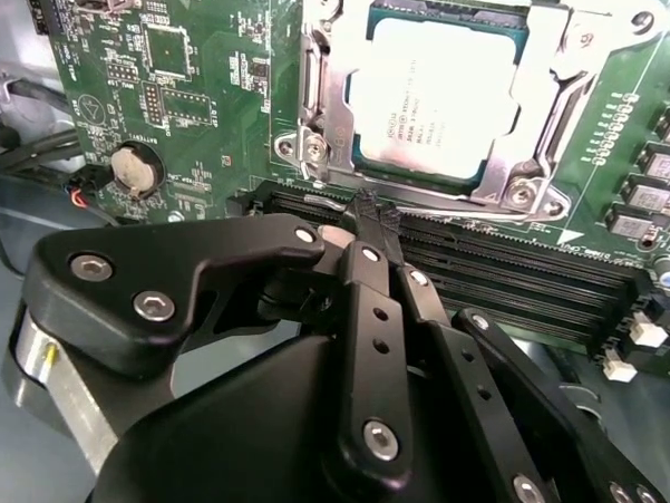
Input: Of the spot at (320, 240) and the cpu cover near (321, 99), which sits deeper in the scene?
Output: cpu cover near (321, 99)
Input: What's the distance to the green circuit board near (203, 88) from the camera position? (Unit: cm)
Output: 15.7
Input: Is the spot at (472, 222) nearer the camera than the spot at (35, 386), or is it the reverse?
Output: spot at (35, 386)
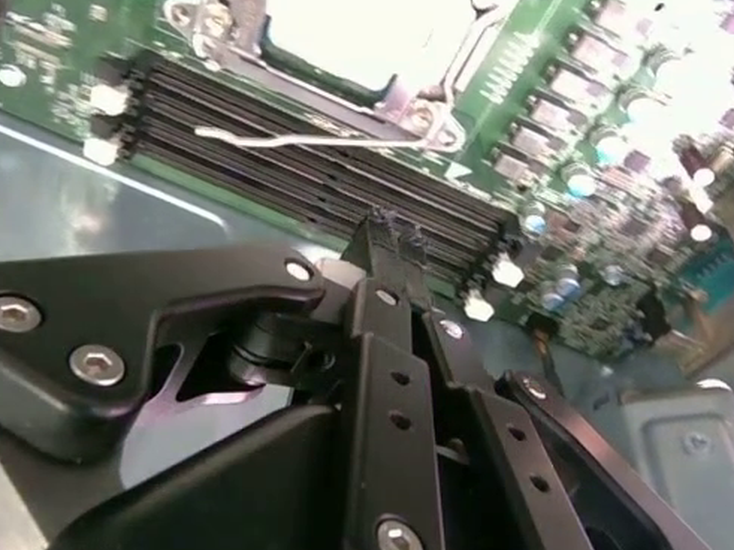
Input: Of the spot at (520, 523) and the cpu cover near (458, 32), which sits deeper in the scene?
Output: cpu cover near (458, 32)
Input: What's the distance to the spot at (299, 36) from the camera position? (Unit: cm)
Output: 17.7
Input: Is the spot at (482, 380) nearer the camera than the spot at (33, 82), or is it the reverse?
Output: spot at (482, 380)
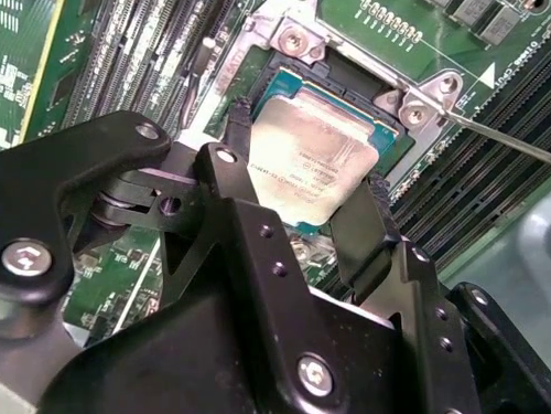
Input: Of the cpu near (301, 142) and the spot at (474, 308), which sits deeper in the scene?
Output: cpu near (301, 142)
Input: What's the distance to the spot at (17, 65) from the camera position? (Unit: cm)
Output: 13.9
Input: Is the spot at (94, 210) nearer the camera than the spot at (280, 25), or is it the reverse?
Output: spot at (94, 210)
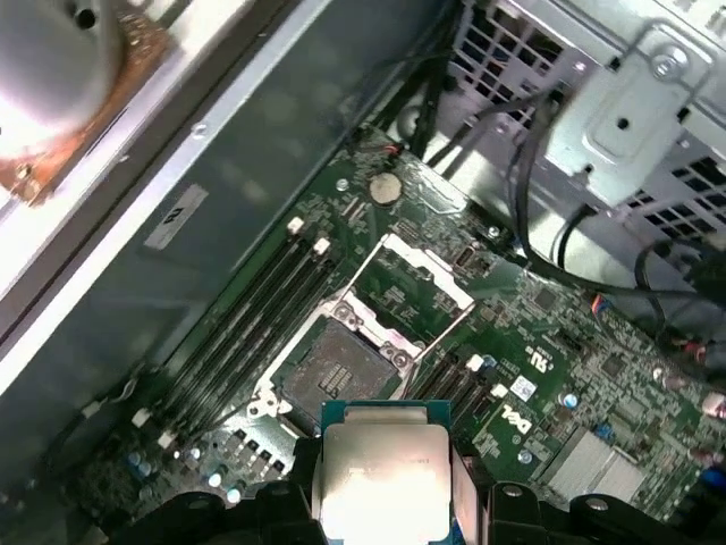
Input: Of the spot at (317, 278) and the spot at (47, 380), which sits deeper in the scene?
Output: spot at (317, 278)
Input: What's the distance to the cpu cover near (435, 267) from the camera position? (Unit: cm)
Output: 28.6
